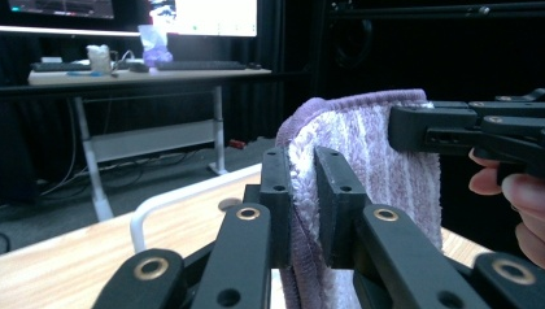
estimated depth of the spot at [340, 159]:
9.4 centimetres
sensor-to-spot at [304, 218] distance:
9.1 centimetres
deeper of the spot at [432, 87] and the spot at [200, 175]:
The spot at [200, 175]
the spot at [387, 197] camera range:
15.0 centimetres
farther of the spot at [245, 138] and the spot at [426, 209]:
The spot at [245, 138]
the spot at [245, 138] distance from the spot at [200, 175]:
78.4 centimetres
